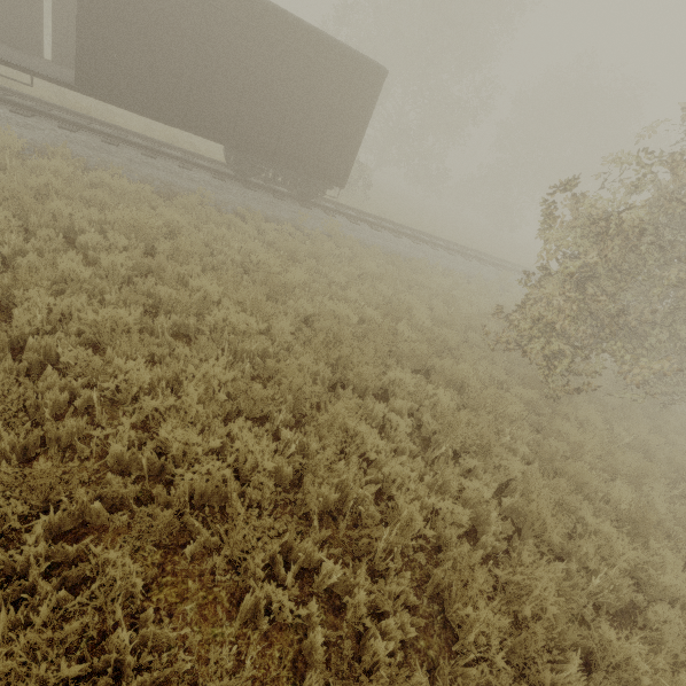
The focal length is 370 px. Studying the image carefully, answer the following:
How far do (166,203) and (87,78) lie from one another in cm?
363

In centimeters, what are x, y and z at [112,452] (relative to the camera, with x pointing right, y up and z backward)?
(-222, -105, -352)

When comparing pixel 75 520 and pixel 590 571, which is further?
pixel 590 571

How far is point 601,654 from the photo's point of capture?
12.7 feet

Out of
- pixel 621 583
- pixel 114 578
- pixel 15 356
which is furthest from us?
pixel 621 583

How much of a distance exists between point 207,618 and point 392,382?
4.54m

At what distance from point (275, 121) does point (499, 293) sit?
423 inches

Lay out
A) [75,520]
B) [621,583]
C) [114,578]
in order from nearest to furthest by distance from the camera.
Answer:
[114,578], [75,520], [621,583]

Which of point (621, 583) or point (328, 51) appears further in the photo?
point (328, 51)

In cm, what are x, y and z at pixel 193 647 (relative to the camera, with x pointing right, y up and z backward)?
(-112, -227, -276)

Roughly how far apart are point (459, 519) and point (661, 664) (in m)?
2.03

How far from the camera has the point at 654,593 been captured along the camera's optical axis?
4879 mm

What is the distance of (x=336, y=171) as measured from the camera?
1246 centimetres

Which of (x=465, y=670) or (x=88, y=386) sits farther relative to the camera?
(x=88, y=386)

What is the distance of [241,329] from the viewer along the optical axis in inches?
227

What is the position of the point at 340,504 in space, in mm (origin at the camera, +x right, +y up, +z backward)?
(-36, -1846, -4246)

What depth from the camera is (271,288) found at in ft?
24.8

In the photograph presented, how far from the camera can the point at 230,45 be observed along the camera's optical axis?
967 cm

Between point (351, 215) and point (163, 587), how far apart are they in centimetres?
1367

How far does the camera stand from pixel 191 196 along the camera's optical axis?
9.41m

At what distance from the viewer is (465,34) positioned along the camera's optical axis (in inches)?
863

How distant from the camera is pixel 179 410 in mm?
4031
